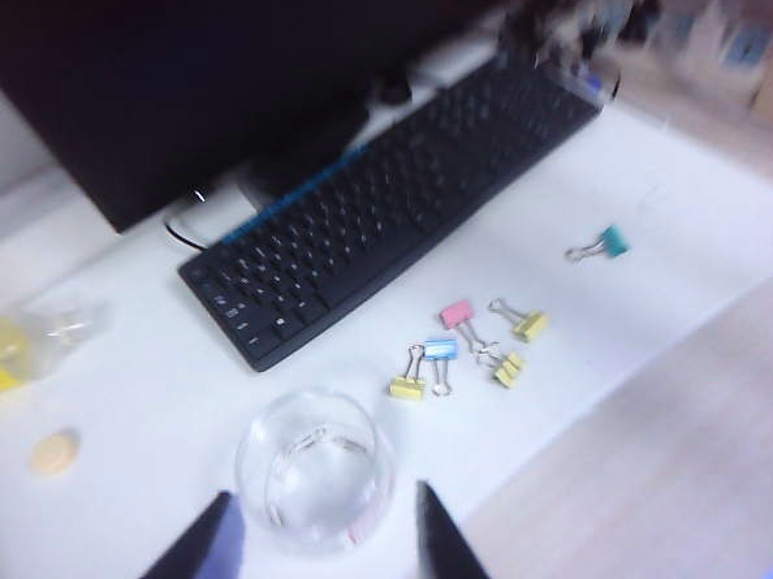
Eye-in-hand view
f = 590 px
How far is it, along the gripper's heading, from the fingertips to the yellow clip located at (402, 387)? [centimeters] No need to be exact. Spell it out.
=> Thirty centimetres
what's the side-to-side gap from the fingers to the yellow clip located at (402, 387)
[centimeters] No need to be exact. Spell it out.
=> Two centimetres right
